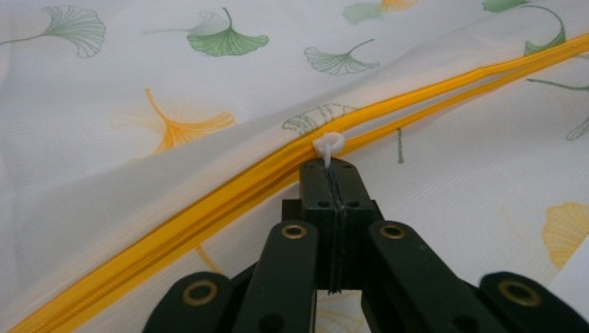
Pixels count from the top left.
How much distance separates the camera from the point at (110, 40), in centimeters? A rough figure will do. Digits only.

19

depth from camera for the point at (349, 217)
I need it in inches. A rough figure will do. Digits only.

3

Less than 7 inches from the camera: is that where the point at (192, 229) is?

yes

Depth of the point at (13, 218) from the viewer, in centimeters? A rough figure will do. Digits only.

12

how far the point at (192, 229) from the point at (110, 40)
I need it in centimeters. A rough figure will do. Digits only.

16

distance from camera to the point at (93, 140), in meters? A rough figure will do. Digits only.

0.15

